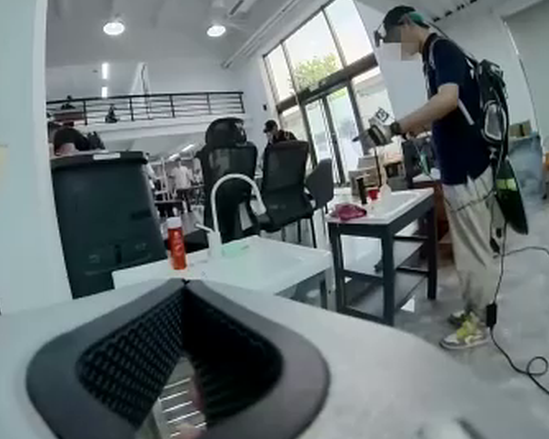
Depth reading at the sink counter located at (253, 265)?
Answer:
0.94m
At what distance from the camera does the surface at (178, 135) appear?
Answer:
5.72m
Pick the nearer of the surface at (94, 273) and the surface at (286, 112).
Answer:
the surface at (94, 273)
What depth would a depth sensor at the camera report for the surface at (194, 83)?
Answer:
5.75m
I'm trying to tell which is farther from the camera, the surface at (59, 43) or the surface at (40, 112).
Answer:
the surface at (59, 43)
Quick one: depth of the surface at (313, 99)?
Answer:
5.63m
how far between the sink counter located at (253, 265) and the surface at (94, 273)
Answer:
0.68m
